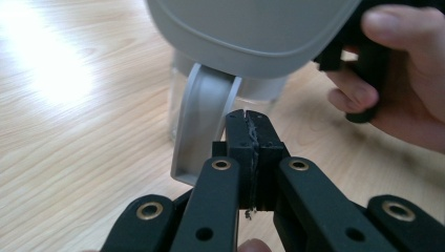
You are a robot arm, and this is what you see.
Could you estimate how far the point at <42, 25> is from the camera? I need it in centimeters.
24.9cm
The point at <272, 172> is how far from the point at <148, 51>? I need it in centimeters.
23.1cm
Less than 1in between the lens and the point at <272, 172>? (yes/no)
no
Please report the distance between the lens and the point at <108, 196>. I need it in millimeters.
143mm
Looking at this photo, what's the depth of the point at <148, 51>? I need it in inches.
10.3in
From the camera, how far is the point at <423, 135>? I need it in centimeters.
18.6cm
